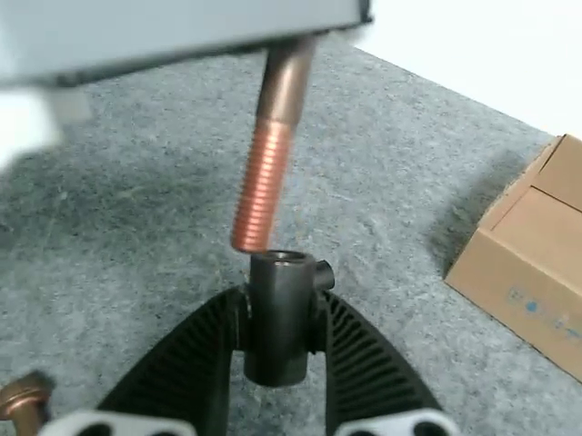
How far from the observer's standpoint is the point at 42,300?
21.6cm

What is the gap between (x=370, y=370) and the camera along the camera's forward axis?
9.2cm

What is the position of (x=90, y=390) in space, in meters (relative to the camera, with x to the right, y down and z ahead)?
(-0.096, 0.078, 0.188)

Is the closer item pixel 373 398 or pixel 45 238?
pixel 373 398

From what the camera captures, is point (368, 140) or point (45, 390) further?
point (368, 140)

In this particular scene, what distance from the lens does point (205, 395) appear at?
0.084m

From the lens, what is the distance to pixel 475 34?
41.0 centimetres

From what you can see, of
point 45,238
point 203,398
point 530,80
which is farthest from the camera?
point 530,80

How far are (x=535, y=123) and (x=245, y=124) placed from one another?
0.290 metres

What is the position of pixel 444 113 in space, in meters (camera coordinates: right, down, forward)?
(0.143, -0.105, 0.411)

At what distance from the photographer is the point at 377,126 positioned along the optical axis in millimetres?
378

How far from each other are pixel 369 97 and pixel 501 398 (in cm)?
29.9

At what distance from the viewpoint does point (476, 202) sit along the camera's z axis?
0.319 m

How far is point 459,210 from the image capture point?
1.013 ft

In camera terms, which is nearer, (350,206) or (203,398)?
(203,398)

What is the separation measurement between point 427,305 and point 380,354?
0.158 meters

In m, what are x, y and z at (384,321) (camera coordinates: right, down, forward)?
(0.047, 0.058, 0.232)

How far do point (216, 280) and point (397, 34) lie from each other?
0.364 meters

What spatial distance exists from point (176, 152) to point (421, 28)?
29.9 cm

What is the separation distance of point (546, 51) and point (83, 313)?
1.407 ft

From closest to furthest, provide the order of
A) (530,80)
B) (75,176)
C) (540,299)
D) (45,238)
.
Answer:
(540,299)
(45,238)
(75,176)
(530,80)

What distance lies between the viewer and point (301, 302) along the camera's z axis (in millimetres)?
120

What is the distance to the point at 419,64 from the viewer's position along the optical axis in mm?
461
